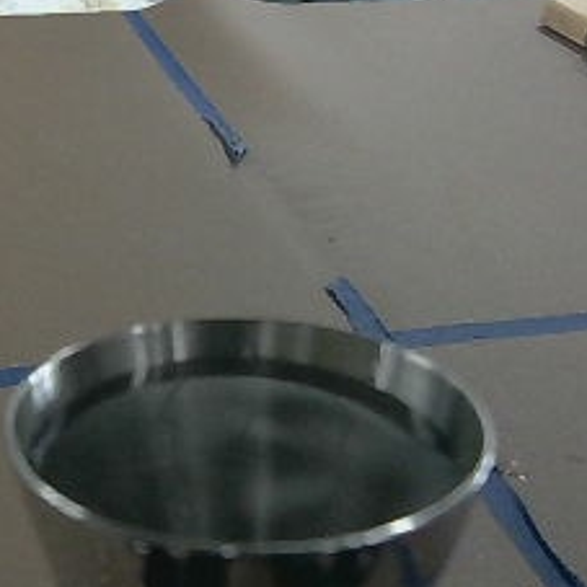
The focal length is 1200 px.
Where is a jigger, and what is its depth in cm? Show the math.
Location: (254, 484)
Endpoints: (50, 563), (443, 563)
Span in the image = 443 - 50 = 393 px
Physical span ≈ 4.3 cm
Depth = focal length * physical span / span in the image = 1200 * 4.3 / 393 = 13.1 cm
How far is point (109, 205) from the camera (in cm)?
46.7
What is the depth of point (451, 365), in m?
0.361
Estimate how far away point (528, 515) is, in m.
0.299
